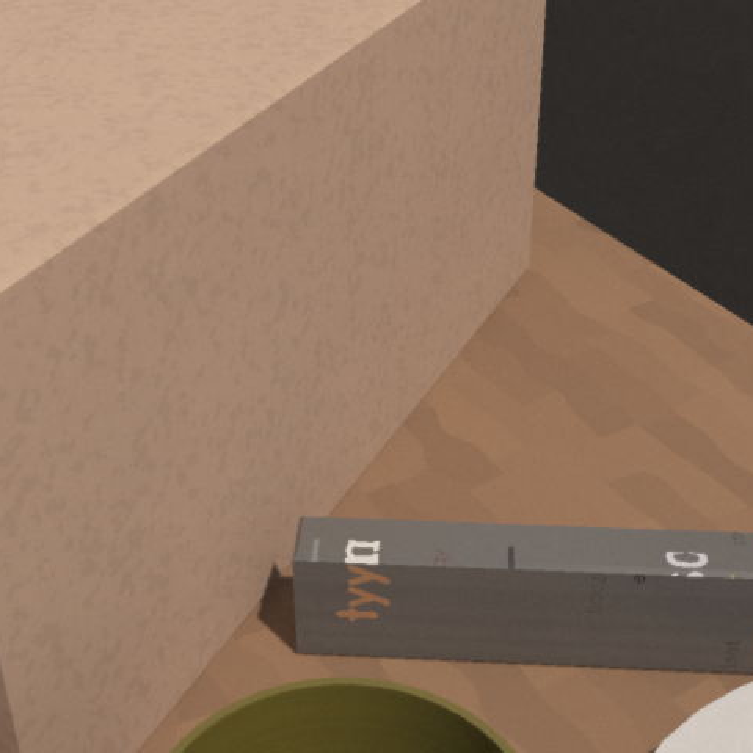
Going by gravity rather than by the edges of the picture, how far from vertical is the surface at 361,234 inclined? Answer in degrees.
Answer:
0°
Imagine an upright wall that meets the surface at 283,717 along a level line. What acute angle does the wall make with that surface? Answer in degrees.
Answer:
0°
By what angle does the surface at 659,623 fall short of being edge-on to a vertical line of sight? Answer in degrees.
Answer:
0°
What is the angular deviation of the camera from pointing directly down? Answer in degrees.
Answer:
57°
